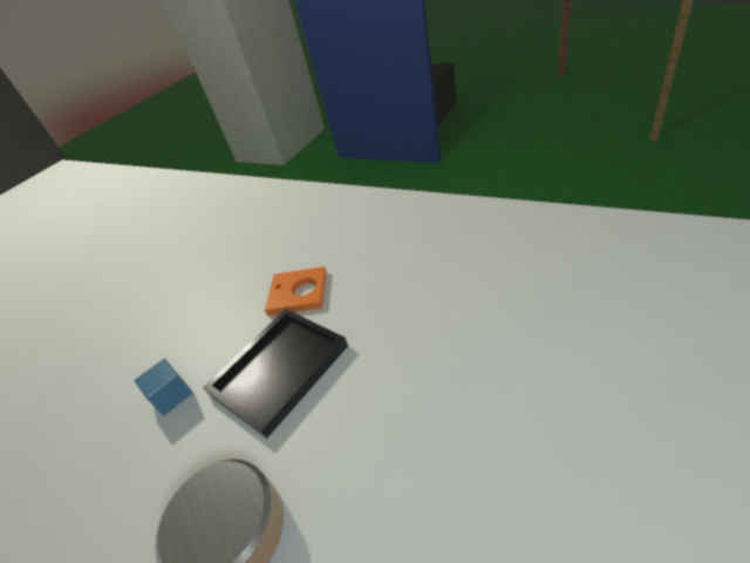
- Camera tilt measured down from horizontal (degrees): 41
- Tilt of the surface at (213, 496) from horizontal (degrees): 0
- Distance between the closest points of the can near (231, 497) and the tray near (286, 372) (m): 0.03
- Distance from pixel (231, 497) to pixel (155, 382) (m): 0.16
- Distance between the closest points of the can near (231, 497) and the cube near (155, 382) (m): 0.10
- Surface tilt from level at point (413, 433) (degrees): 0
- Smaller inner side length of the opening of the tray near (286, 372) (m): 0.08
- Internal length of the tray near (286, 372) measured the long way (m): 0.10
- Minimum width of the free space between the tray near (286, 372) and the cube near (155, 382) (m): 0.02
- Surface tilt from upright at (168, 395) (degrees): 0
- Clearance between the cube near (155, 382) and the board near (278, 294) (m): 0.11
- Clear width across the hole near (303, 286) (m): 0.03
